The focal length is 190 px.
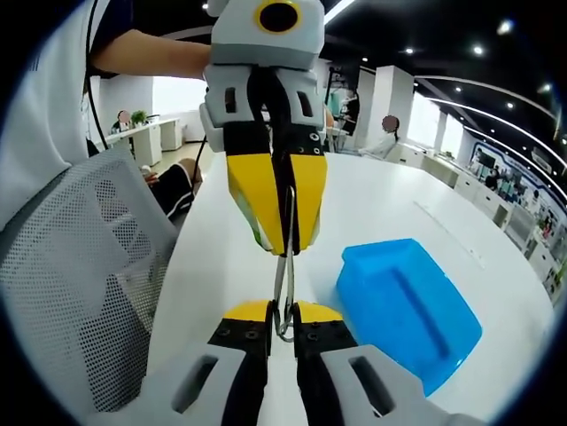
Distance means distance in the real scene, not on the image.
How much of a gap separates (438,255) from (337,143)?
2.297 m

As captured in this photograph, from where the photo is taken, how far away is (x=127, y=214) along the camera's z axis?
6.92 inches

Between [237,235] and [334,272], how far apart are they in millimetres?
142

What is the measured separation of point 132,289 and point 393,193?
0.612 metres

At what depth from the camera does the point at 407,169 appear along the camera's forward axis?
842mm

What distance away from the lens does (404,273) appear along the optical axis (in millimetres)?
211

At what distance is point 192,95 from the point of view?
3251 mm

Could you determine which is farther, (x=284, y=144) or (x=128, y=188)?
(x=128, y=188)

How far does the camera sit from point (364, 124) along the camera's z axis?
392.6cm

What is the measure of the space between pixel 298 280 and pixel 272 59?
8.48 inches

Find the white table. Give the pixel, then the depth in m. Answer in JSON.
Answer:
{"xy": [381, 204], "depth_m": 0.402}

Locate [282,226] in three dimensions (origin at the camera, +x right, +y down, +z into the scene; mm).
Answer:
(-1, 4, 84)

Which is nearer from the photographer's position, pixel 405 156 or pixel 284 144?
pixel 284 144

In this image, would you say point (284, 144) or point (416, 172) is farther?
point (416, 172)

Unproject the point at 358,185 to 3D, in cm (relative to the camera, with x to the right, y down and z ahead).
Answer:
(20.3, -8.7, 48.6)

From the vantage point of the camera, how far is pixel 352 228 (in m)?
0.307

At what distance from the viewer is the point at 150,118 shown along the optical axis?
2.820m

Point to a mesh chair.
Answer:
(81,267)

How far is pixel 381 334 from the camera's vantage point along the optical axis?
0.115 m
